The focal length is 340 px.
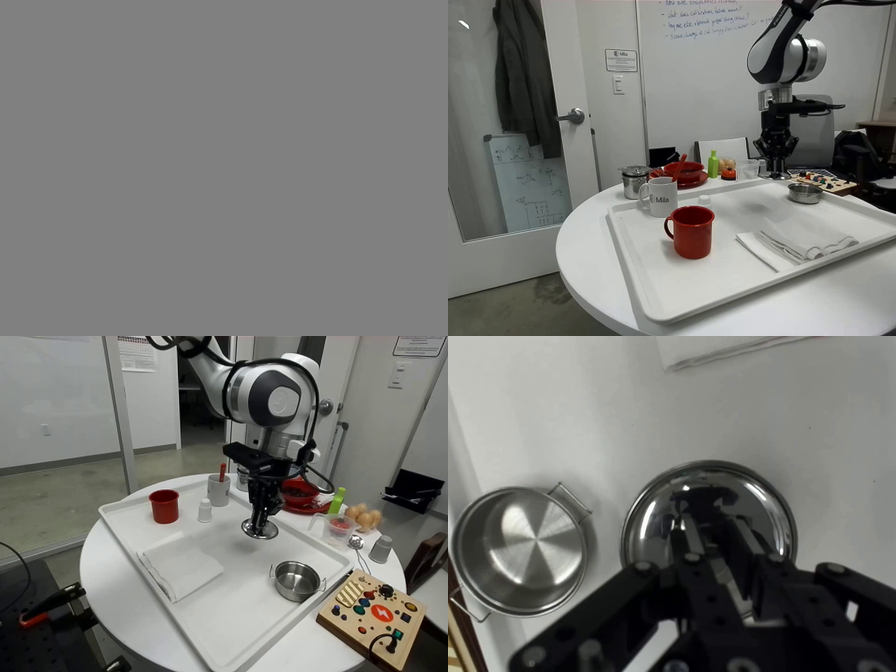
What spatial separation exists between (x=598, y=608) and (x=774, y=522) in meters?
0.118

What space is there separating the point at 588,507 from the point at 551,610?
86mm

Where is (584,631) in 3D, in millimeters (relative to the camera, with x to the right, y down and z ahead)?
(-23, 34, 88)

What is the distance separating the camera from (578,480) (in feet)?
0.896

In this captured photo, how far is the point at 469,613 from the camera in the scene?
0.270 meters

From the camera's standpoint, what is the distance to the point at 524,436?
0.870 ft

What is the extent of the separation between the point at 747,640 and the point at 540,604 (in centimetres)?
22.7

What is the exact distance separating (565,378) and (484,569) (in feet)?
0.537

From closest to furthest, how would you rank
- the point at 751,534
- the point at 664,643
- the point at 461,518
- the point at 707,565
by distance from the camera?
1. the point at 707,565
2. the point at 751,534
3. the point at 461,518
4. the point at 664,643

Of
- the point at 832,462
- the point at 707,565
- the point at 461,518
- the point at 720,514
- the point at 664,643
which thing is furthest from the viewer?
the point at 664,643

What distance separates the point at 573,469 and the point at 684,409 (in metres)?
0.100

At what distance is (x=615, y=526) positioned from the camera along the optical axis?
0.281 meters

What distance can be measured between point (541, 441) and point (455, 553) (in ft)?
0.349

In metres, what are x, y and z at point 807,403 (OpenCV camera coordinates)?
(0.101, -0.075, 0.265)

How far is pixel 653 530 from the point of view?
0.185 m

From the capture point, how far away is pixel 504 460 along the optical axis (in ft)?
0.882

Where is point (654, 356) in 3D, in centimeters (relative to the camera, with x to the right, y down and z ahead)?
(-1.3, -11.0, 25.5)

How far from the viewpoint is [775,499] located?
18.3 centimetres

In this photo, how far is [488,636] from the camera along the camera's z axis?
0.278 m

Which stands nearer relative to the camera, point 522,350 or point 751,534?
point 751,534

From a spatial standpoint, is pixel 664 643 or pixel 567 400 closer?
pixel 567 400

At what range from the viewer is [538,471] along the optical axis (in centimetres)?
27.1

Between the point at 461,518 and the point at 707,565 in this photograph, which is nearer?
the point at 707,565
